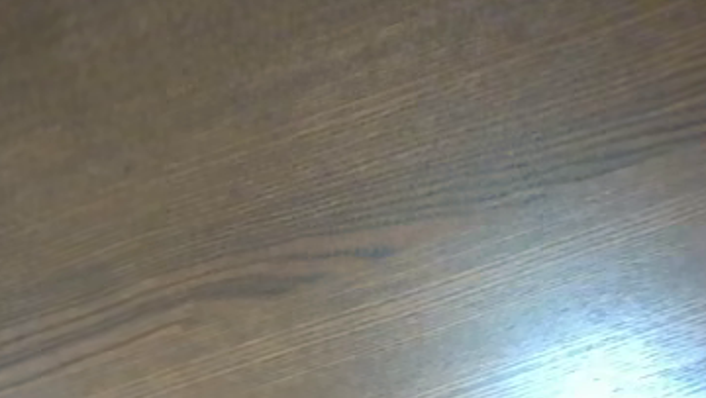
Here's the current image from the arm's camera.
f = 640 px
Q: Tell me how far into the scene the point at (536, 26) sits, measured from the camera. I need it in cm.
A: 29.6 cm
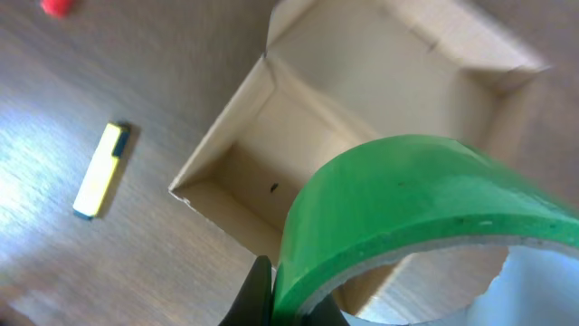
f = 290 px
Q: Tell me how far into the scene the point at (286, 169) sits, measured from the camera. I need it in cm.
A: 33.3 cm
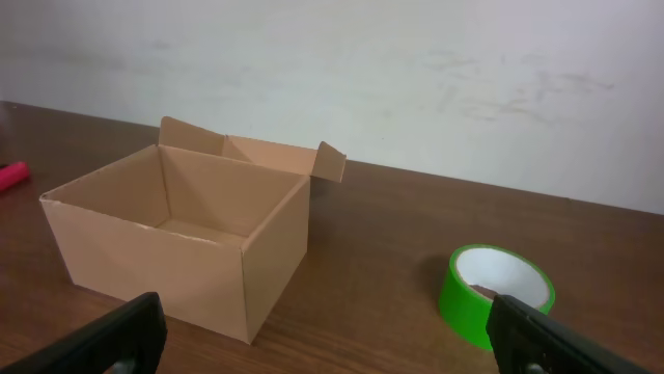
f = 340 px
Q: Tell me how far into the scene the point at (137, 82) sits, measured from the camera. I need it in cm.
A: 71.1 cm
